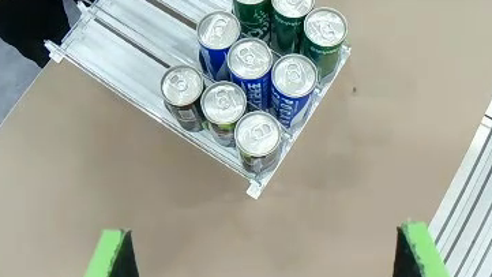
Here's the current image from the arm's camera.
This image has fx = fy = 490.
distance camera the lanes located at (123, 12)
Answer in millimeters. Around 727 millimeters.
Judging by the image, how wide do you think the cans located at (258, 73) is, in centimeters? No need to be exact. Around 5 centimeters.
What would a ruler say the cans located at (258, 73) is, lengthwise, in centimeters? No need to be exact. Around 7 centimeters.
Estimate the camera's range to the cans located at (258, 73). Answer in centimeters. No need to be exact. Around 55 centimeters.
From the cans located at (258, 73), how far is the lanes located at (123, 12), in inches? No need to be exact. Around 12 inches.
